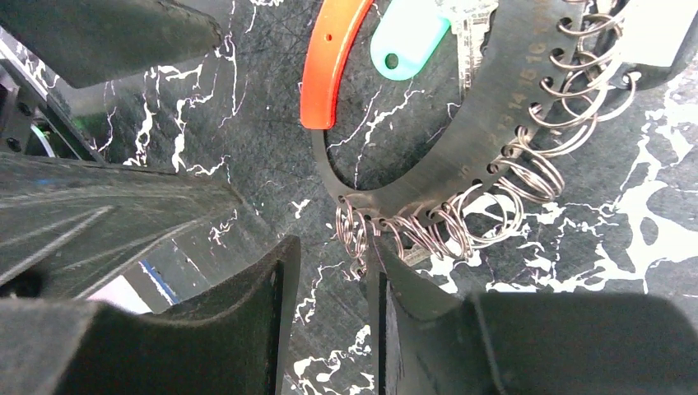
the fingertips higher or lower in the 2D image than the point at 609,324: Higher.
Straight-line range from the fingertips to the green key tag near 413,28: 9 cm.
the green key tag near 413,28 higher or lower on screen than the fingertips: Higher.
